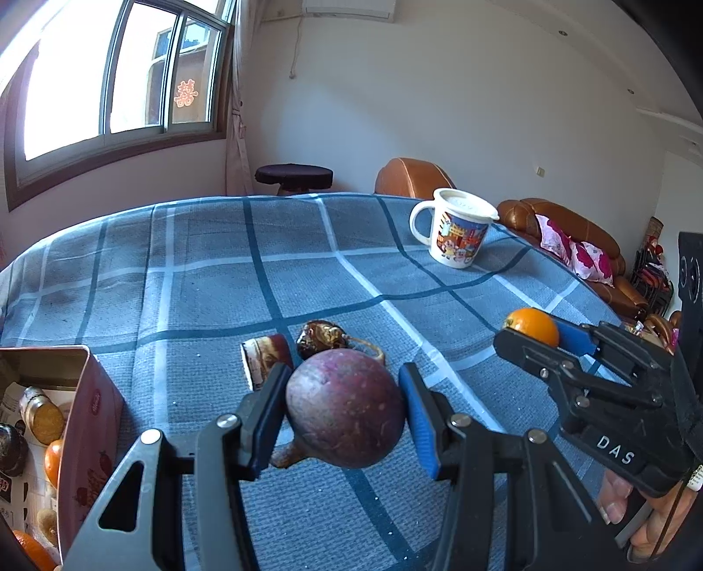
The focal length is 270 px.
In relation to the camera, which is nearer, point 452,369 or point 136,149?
point 452,369

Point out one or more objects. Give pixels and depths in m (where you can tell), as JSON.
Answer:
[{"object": "wrinkled fruit", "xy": [323, 339], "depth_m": 0.192}, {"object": "counter", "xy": [198, 281], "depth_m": 0.251}, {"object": "open box", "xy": [90, 409]}, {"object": "passion fruit", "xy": [345, 406], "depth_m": 0.084}, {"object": "cut stub", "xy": [266, 358], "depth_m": 0.156}, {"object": "mug", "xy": [455, 231], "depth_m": 0.335}]

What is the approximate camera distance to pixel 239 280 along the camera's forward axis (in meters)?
0.266

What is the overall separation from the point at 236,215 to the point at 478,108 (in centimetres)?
253.2

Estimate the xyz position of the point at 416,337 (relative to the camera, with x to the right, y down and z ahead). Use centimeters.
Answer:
(6.3, 3.2, 22.6)

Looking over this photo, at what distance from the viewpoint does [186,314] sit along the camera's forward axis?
211 mm

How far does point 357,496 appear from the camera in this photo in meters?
0.119

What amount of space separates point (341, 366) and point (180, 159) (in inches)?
74.20

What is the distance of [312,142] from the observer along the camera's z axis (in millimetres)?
2073

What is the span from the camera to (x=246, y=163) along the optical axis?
199.2 centimetres

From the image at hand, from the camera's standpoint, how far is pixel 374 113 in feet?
6.187

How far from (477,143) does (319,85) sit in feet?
4.928

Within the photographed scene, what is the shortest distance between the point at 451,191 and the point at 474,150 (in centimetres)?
224.5

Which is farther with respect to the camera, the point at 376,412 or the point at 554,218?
the point at 554,218

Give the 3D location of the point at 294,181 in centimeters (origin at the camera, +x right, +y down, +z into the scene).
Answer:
(-35.9, -87.3, 181.3)

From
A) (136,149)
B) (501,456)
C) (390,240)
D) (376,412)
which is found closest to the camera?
(501,456)

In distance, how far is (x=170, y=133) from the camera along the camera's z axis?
1199 millimetres

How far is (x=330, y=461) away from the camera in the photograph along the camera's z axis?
0.279 ft
